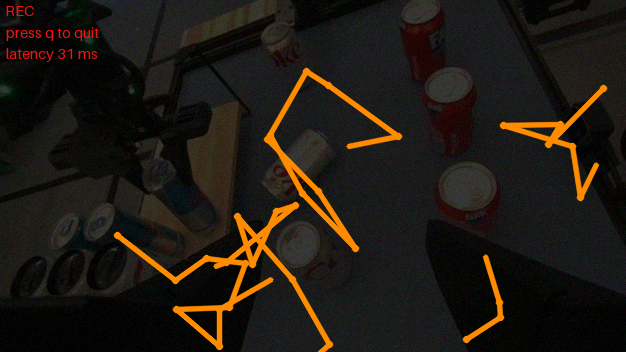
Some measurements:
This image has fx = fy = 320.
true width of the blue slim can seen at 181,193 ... 44 mm
